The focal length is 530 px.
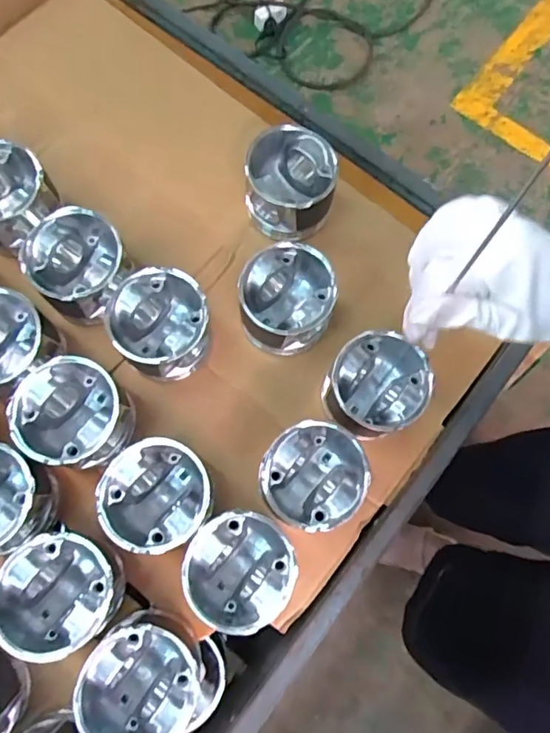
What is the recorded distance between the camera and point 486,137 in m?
1.404

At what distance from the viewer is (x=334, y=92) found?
141.0 centimetres

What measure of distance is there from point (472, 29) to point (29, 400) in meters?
1.588

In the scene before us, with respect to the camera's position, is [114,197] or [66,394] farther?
[114,197]

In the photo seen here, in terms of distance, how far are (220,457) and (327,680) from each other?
0.767 meters

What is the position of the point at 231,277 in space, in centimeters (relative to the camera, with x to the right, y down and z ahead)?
(-4.9, -9.9, 59.3)

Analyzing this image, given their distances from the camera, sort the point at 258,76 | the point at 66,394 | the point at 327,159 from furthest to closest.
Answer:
1. the point at 258,76
2. the point at 327,159
3. the point at 66,394

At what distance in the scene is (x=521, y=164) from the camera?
4.614ft

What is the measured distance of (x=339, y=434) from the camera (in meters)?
0.484

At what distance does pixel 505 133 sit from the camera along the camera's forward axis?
1.411 m

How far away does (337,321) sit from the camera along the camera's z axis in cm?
58.3

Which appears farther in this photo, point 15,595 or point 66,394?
point 66,394

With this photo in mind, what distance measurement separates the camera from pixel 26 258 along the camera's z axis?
49.9 centimetres

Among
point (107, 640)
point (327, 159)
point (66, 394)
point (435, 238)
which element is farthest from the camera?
point (327, 159)

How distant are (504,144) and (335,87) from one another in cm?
47.4

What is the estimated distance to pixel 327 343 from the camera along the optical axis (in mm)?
577

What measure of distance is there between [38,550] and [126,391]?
0.169 meters

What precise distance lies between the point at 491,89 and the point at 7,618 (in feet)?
5.295

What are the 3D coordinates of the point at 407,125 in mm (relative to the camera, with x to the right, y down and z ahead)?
(370, -671, 1482)

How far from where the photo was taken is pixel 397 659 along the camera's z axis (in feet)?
3.669

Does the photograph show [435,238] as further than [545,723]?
No

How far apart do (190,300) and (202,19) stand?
1.342 metres

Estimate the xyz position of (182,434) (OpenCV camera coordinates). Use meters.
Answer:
(-0.095, 0.069, 0.546)
